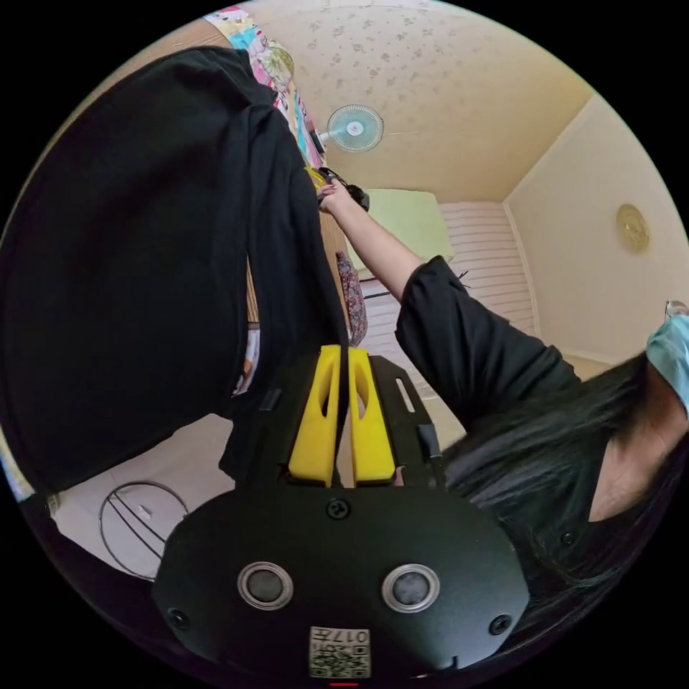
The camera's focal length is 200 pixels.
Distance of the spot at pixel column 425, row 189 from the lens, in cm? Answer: 183.9 centimeters
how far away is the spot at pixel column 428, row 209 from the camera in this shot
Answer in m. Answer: 1.838 meters
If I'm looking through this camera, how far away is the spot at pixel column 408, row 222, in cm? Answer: 185.6 centimeters
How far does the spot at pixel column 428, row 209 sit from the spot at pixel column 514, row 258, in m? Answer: 1.485 meters
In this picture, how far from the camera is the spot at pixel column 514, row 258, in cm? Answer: 208.6 centimeters
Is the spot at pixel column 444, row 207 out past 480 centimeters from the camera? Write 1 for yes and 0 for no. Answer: 0
